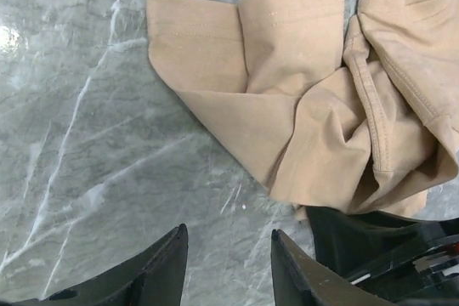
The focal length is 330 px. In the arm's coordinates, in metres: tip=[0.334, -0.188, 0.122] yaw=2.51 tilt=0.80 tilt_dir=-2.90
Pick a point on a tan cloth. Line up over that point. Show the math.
Tan cloth: pixel (355, 125)
Where the gripper would land: (149, 182)
Gap right in the picture: about 0.145 m
Gap up in the picture: about 0.039 m
Picture right, in the arm's axes = (cos(yaw), sin(yaw)) = (cos(2.51), sin(2.51)) = (-0.807, 0.590)
Picture up, in the arm's axes = (-sin(yaw), cos(yaw)) = (-0.590, -0.807)
Move = gap right * picture right + gap up * picture up = 0.145 * (-0.807, 0.590) + 0.039 * (-0.590, -0.807) = (-0.140, 0.054) m
Goal = tip + move = (0.334, -0.188) + (-0.140, 0.054) = (0.194, -0.134) m
Length of the move = sqrt((-0.140)^2 + 0.054^2) = 0.150 m
Lined up already (within 0.02 m)? 0.150 >= 0.02, so no
